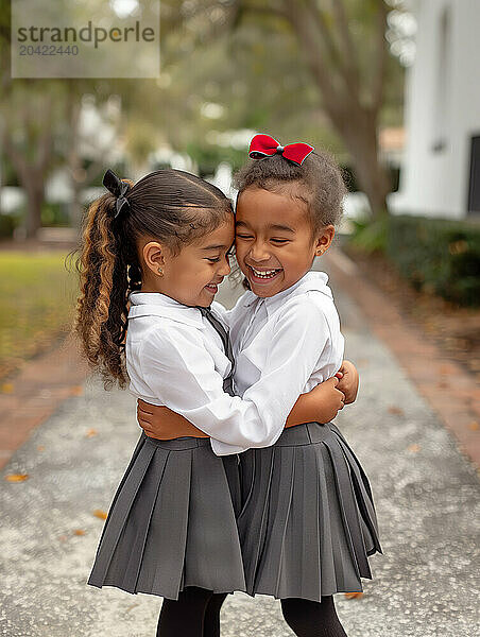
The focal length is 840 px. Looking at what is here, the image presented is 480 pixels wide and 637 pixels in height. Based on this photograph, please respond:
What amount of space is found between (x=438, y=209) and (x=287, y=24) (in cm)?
482

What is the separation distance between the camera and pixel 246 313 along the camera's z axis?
2.07 meters

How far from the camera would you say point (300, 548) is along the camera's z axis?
1.94 meters

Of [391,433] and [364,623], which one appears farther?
[391,433]

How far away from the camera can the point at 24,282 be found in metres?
12.4

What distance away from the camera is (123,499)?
1956mm

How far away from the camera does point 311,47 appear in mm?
14391

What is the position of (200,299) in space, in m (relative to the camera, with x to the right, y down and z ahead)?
(-0.09, -0.04, 1.91)

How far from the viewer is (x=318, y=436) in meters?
1.96

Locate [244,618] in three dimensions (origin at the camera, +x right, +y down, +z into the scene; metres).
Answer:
(0.02, 0.96, 2.67)

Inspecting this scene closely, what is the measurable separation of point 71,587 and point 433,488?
1.72 m

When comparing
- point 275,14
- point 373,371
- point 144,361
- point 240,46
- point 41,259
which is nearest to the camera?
point 144,361

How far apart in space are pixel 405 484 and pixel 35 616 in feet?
6.04

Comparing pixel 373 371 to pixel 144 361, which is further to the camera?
pixel 373 371

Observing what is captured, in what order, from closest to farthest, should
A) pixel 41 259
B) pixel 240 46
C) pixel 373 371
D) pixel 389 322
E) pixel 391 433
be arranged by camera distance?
pixel 391 433
pixel 373 371
pixel 389 322
pixel 41 259
pixel 240 46

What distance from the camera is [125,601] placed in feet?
9.05

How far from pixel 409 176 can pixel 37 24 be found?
9.27m

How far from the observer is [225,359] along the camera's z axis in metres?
1.91

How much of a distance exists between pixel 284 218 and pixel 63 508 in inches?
85.4

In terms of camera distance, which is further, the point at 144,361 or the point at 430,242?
the point at 430,242

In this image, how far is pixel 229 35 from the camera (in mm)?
15141

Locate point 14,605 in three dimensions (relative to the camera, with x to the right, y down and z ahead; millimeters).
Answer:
(-731, 931, 2709)

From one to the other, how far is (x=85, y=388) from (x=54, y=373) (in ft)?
1.71
